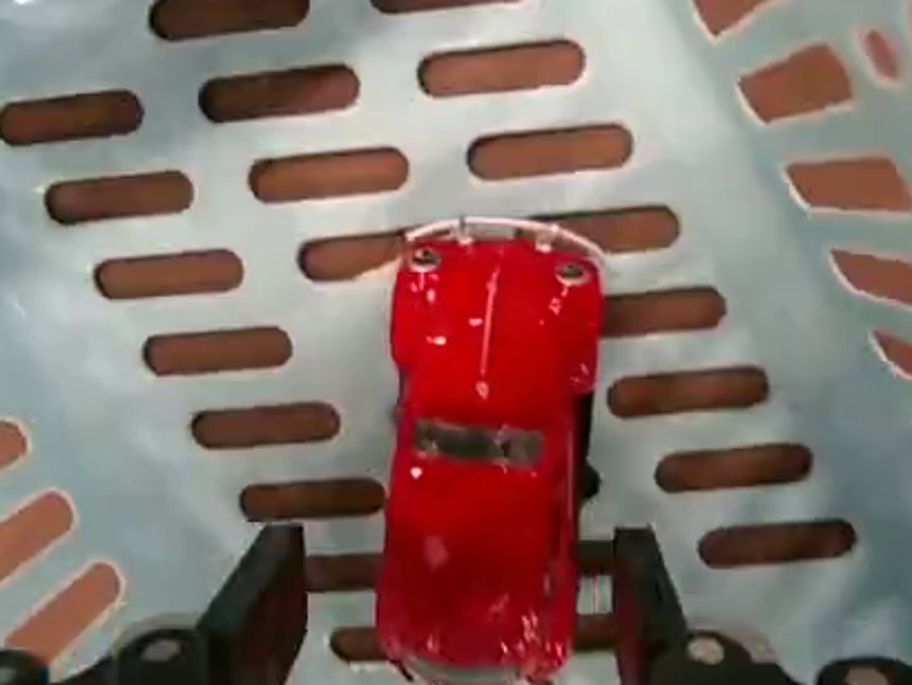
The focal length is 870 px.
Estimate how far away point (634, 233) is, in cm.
20.0
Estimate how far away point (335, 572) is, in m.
0.217
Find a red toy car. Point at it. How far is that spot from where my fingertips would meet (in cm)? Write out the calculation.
Where the fingertips would meet: at (462, 565), depth ~ 15.6 cm
Red toy car: at (484, 465), depth ~ 16.7 cm
Forward = object depth - fingertip depth = 16.7 - 15.6 = 1.1 cm
Right of the fingertips ~ 0.4 cm
Down from the fingertips ~ -1.6 cm
Straight-line distance = sqrt(forward**2 + right**2 + down**2) = sqrt(1.1**2 + 0.4**2 + (-1.6)**2) = 2.0 cm
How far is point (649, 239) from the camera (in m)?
0.200
